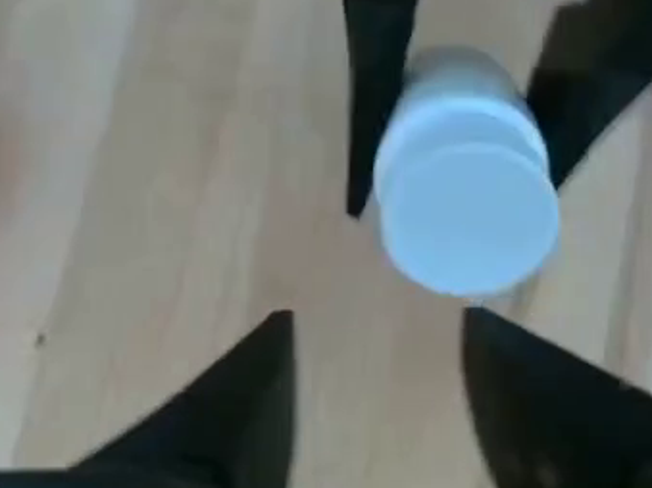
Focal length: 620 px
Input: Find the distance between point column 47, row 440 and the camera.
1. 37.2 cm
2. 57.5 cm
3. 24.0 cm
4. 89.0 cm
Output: 3
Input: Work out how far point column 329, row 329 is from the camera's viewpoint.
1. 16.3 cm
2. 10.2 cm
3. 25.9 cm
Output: 3
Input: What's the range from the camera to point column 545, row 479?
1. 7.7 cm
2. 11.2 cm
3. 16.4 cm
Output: 1
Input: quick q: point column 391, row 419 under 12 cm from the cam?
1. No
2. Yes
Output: 1
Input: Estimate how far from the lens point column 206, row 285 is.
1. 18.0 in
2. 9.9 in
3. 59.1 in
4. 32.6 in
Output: 2
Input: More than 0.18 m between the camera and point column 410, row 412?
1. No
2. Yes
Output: 2
